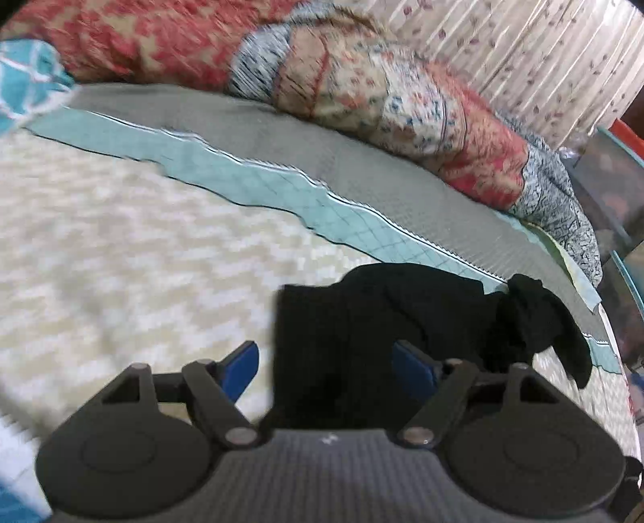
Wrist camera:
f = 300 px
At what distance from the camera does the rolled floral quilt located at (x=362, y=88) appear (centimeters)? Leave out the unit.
43.6
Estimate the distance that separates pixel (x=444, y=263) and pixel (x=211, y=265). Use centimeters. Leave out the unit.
30.6
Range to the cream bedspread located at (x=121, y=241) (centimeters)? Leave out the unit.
19.7
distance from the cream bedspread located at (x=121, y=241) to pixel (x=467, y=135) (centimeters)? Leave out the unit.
58.8
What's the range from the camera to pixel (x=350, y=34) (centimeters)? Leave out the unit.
55.7
